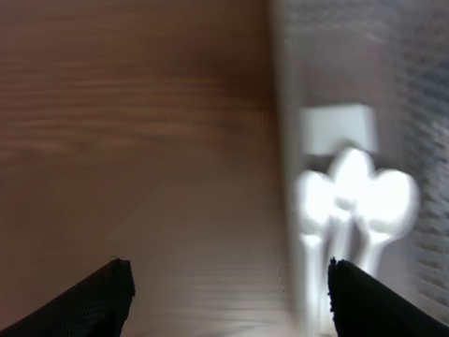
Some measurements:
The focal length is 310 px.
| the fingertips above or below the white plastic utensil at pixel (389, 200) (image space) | below |
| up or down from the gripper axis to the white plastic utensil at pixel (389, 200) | down |
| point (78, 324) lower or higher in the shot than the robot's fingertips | lower |
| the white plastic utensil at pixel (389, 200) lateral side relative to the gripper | right |
